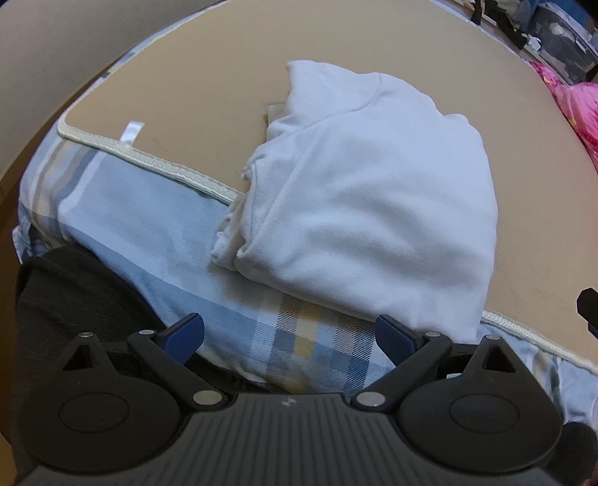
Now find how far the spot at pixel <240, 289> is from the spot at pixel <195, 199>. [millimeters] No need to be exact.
~83 millimetres

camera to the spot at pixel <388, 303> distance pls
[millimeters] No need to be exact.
~185 millimetres

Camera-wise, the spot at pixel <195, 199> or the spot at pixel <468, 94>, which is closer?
the spot at pixel <195, 199>

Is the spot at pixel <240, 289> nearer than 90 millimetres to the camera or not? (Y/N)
N

